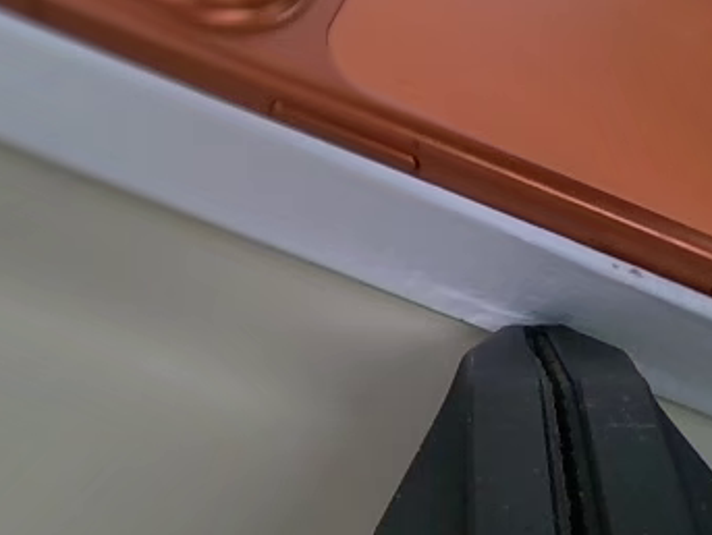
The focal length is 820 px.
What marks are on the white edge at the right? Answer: There are a few small dark specks on it.
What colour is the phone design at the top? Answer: It is a coppery orange.
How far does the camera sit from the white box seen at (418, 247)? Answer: 0.09 m
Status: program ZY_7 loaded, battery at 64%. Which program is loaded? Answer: Program ZY_7
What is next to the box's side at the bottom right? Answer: Gripper
